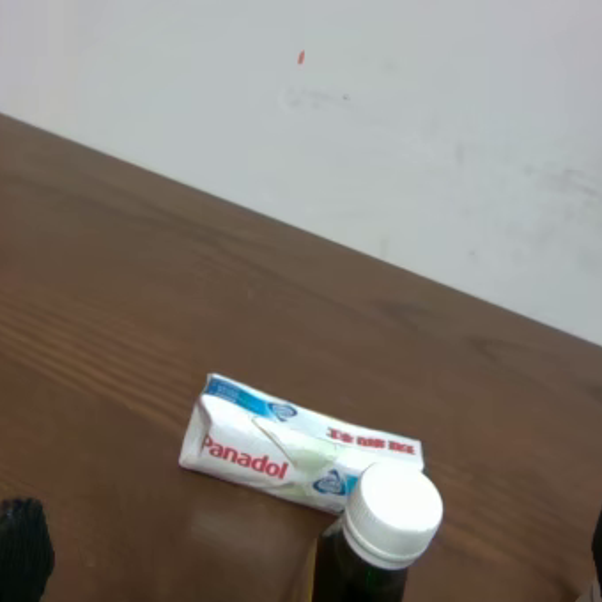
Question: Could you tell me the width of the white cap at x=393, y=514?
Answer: It measures about 2.9 centimeters.

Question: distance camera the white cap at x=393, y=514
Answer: I'd estimate 18.3 centimeters.

